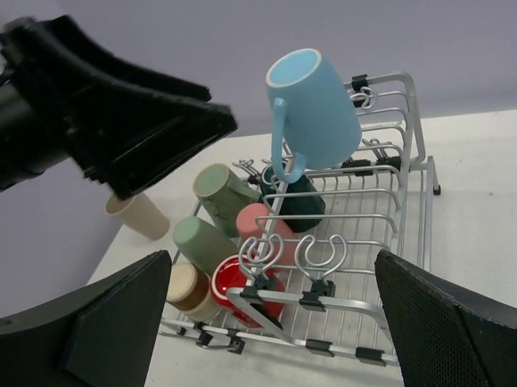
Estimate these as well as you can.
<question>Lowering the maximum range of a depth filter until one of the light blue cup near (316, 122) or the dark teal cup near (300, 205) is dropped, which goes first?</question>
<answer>The dark teal cup.</answer>
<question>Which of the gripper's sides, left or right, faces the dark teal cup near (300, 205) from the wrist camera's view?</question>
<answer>Right.</answer>
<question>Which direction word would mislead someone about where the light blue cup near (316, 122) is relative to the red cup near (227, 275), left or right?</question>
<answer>Left.</answer>
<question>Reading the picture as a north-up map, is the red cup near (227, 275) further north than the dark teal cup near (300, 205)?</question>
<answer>No.</answer>
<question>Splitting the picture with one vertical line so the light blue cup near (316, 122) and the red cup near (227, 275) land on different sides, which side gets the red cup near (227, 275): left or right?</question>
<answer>Left.</answer>
